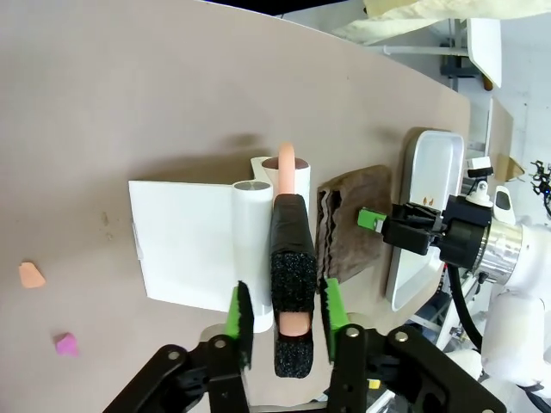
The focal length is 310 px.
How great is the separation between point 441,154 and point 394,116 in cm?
25.4

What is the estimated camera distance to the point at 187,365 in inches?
3.78

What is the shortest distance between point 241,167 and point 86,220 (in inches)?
5.67

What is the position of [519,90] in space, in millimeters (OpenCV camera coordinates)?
(2810, -1557, 2664)

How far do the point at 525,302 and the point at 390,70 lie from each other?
14.64 inches

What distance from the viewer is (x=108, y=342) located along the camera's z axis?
231mm

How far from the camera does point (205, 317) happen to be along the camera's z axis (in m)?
0.301

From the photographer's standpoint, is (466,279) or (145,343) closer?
(145,343)

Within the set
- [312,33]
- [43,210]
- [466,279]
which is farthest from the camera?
[466,279]

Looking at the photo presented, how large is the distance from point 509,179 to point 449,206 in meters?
2.043

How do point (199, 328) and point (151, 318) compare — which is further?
point (199, 328)

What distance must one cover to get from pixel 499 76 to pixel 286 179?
1.415 m

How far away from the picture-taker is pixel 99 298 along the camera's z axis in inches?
8.58

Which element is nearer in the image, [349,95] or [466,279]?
[349,95]

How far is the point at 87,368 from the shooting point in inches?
8.67

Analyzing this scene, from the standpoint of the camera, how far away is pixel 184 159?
0.790 ft

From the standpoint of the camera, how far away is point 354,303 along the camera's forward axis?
51.5cm

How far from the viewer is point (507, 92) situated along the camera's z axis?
9.134 feet

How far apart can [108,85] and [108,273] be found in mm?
143

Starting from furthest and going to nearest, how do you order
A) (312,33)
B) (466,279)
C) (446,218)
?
(466,279) → (446,218) → (312,33)

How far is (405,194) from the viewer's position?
51.8 cm

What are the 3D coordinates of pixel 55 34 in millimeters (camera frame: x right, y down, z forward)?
(-151, -125, 139)

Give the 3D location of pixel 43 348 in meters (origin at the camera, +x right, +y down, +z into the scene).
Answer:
(-0.197, 0.104, 0.188)
